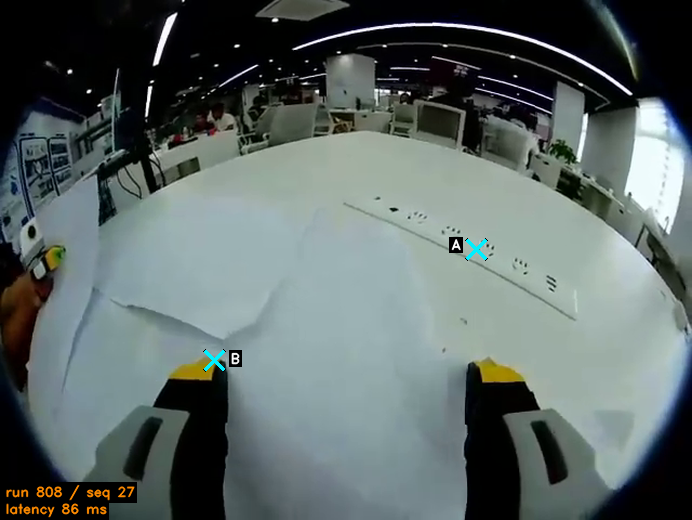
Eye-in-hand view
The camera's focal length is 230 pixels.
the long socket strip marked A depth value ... 201 millimeters
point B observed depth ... 94 millimeters
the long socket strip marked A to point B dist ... 233 millimeters
